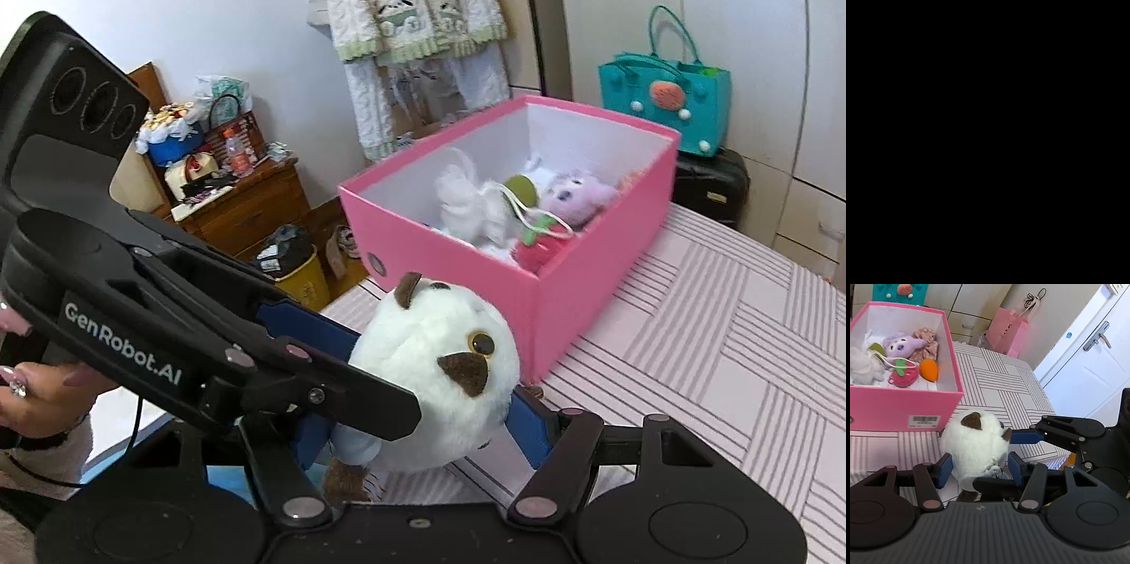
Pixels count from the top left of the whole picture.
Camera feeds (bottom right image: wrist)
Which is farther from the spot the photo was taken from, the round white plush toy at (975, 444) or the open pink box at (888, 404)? open pink box
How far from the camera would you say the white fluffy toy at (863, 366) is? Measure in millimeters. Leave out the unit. 216
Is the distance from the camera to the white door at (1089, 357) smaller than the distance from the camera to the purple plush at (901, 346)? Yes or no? no
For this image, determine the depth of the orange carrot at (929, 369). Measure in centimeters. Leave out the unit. 32.8
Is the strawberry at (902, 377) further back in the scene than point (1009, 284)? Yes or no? no
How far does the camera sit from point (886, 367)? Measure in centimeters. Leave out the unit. 29.4
